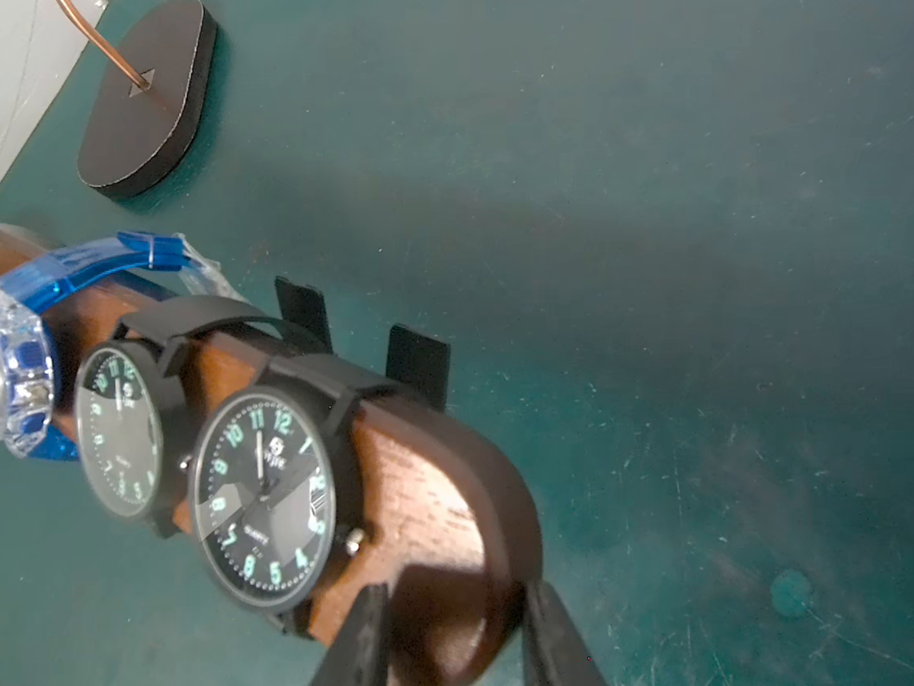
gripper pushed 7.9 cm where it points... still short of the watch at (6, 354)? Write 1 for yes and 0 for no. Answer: 0
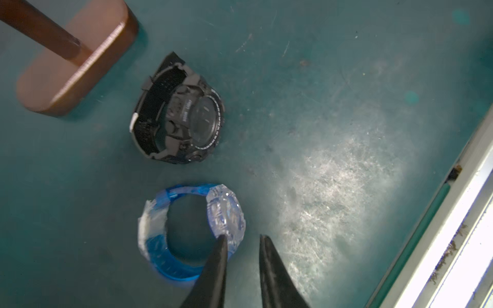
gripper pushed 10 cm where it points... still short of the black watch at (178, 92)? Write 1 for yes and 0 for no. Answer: 0
